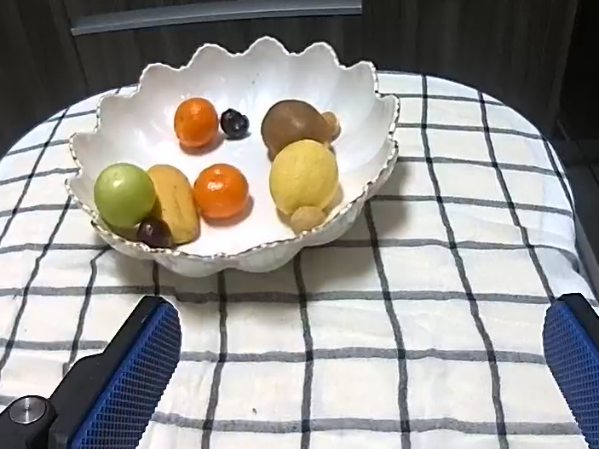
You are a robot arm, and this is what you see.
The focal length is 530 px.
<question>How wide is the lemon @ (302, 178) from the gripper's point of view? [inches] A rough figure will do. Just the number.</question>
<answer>2</answer>
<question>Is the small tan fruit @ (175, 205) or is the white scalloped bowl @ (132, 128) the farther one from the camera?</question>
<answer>white scalloped bowl</answer>
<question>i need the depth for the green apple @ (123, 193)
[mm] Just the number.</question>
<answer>358</answer>
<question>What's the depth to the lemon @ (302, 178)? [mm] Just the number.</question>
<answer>396</answer>
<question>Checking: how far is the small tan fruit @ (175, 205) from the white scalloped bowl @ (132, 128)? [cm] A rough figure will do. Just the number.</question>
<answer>13</answer>
